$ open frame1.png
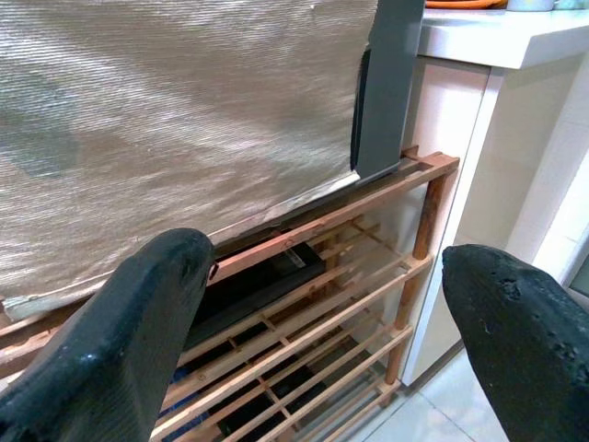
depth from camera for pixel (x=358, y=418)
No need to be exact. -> 808 mm
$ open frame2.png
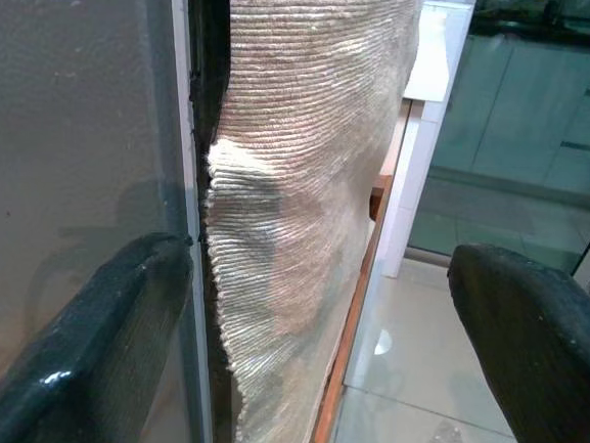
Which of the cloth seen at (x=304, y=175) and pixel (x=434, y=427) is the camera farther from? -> pixel (x=434, y=427)
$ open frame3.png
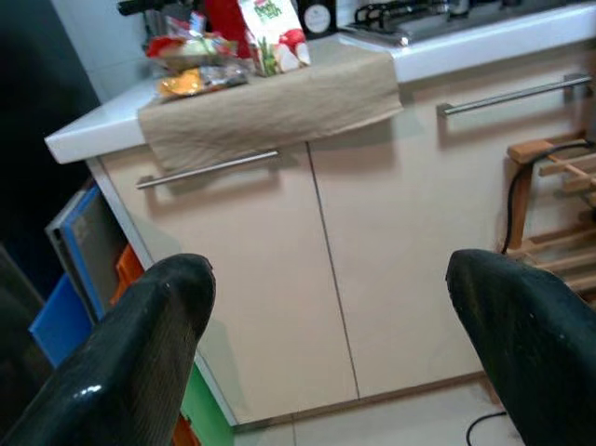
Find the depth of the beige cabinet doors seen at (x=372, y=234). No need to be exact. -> 627 mm
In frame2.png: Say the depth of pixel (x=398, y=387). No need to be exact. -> 1033 mm
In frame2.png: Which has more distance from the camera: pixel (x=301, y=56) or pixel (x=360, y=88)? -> pixel (x=360, y=88)
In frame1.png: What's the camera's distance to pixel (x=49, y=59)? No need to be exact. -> 204 mm
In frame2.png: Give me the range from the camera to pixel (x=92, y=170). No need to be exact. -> 122 mm
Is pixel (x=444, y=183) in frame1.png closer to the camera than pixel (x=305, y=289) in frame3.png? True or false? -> true
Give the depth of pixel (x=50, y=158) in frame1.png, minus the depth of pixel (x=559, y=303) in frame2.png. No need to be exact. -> 156 mm
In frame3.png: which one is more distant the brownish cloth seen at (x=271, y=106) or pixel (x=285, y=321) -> pixel (x=285, y=321)
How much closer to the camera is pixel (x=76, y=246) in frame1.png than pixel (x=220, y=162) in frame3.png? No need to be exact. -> 261 mm
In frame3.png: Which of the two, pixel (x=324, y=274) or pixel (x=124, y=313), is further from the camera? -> pixel (x=324, y=274)
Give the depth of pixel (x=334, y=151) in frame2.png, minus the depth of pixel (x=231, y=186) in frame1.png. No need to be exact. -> -183 mm
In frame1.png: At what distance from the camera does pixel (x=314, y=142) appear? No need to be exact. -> 351 mm
